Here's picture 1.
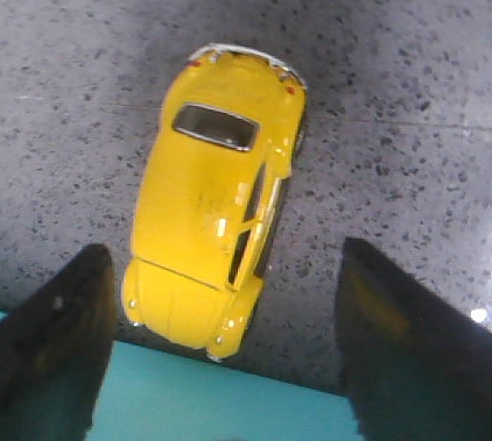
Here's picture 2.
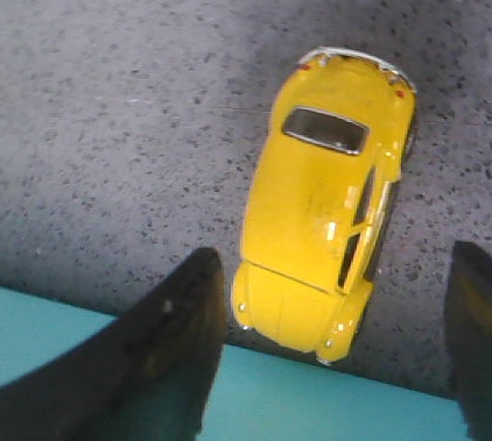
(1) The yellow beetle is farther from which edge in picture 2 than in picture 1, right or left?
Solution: left
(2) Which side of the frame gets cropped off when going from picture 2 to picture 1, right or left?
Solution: left
